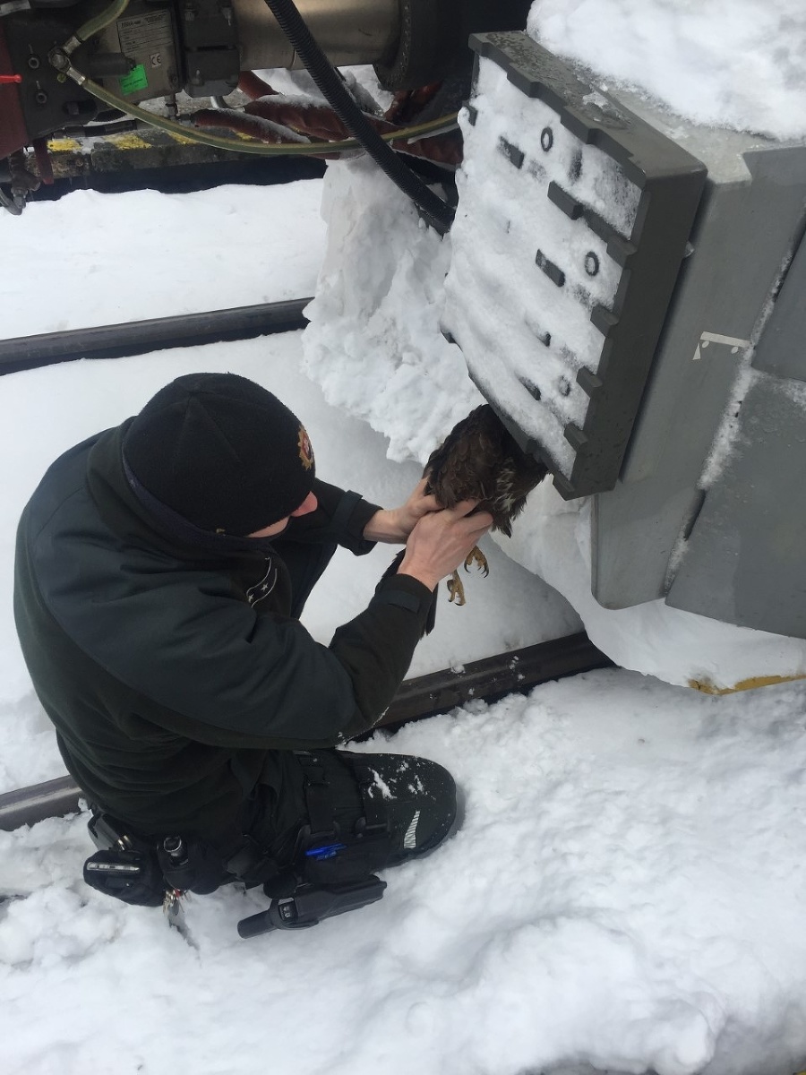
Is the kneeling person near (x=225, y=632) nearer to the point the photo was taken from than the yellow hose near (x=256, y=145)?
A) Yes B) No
A)
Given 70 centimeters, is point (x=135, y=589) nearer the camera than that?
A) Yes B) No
B)
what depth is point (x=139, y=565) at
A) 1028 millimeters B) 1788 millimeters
B)
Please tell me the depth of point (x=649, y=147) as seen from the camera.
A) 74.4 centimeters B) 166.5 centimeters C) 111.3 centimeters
B)
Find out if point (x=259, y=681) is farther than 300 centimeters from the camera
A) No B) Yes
A)
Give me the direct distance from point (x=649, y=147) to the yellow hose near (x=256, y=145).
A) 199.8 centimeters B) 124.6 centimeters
B)
